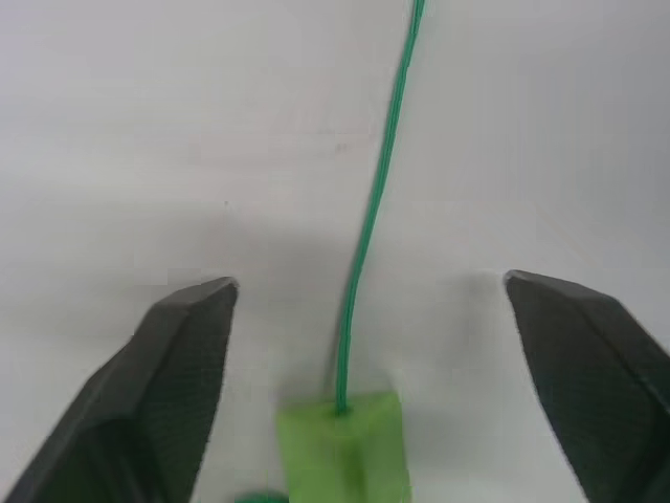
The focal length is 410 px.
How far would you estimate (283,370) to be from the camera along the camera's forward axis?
0.11m

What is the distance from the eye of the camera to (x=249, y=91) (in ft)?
0.38

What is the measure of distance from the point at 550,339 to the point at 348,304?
4.9cm

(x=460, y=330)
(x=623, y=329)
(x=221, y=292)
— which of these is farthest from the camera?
(x=460, y=330)

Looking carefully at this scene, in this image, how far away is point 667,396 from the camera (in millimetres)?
56

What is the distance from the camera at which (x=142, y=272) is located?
0.360ft

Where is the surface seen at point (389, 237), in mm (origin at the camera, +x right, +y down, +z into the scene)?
(15, -3, 112)

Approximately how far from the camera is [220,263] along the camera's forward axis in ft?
0.36

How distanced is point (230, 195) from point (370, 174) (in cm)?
3.9

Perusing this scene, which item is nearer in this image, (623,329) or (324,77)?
(623,329)

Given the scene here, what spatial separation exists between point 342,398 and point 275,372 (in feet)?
0.06

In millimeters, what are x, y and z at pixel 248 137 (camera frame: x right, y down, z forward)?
(-24, -31, 114)

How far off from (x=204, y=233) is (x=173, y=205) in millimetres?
12

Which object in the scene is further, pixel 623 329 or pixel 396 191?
pixel 396 191

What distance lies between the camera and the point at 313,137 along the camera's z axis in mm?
115

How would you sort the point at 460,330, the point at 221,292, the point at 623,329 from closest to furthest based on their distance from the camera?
the point at 623,329 < the point at 221,292 < the point at 460,330

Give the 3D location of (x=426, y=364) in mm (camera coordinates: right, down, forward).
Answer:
(24, 30, 108)

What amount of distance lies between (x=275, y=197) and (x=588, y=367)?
81mm

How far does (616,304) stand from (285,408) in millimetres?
77

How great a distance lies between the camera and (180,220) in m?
0.11

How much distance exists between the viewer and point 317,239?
112 millimetres

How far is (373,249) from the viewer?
4.39 inches
